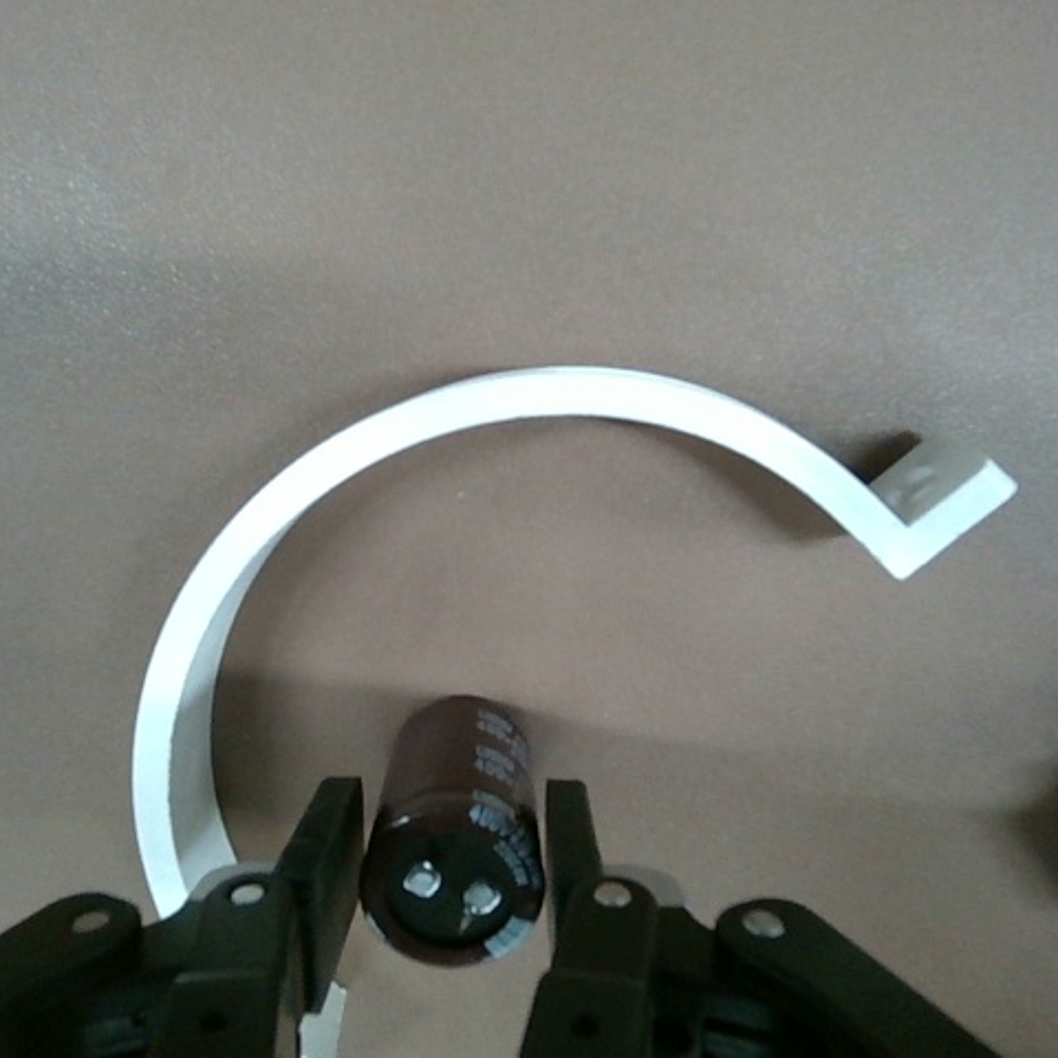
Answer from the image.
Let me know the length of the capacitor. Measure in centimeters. 5.0 cm.
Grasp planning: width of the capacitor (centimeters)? 2.7 cm.
